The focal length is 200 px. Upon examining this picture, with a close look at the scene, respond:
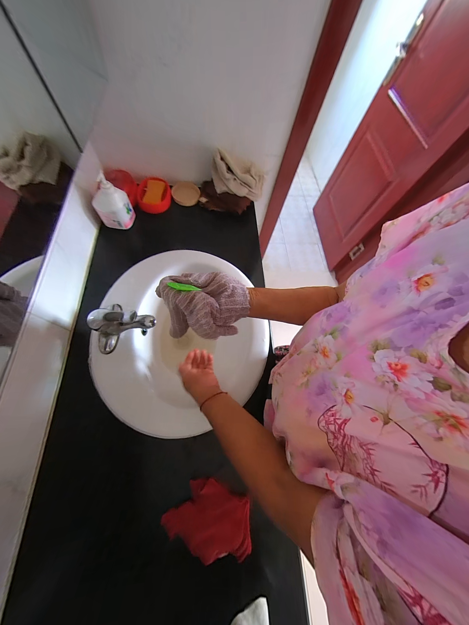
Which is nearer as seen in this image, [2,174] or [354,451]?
[354,451]

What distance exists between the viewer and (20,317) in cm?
37.4

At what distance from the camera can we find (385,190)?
108.2 cm

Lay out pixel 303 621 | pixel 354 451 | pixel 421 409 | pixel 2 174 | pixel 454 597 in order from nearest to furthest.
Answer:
1. pixel 454 597
2. pixel 421 409
3. pixel 354 451
4. pixel 303 621
5. pixel 2 174

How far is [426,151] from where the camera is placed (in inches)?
34.49

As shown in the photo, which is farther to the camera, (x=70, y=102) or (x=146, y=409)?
(x=70, y=102)

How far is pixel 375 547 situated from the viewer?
111 mm

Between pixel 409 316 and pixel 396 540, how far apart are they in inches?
6.48

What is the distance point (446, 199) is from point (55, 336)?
0.725 metres

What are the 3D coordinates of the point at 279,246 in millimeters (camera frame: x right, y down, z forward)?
(405, -588, 1764)

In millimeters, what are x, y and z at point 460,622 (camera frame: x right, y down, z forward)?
(100, 137, 87)

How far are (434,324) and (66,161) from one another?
102.8 centimetres

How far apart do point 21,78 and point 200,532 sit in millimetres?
1102

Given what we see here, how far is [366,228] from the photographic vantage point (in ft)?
4.120

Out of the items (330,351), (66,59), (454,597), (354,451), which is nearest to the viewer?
(454,597)

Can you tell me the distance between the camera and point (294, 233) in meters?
1.841

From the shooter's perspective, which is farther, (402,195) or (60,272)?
(402,195)

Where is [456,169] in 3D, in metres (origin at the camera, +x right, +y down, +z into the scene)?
(0.948, -0.612, 0.842)

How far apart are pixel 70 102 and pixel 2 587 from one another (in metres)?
1.032

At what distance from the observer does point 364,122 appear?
119.7cm

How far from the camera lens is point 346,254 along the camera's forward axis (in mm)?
1437

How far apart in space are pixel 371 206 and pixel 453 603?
1542 millimetres

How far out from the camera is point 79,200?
53.9 centimetres
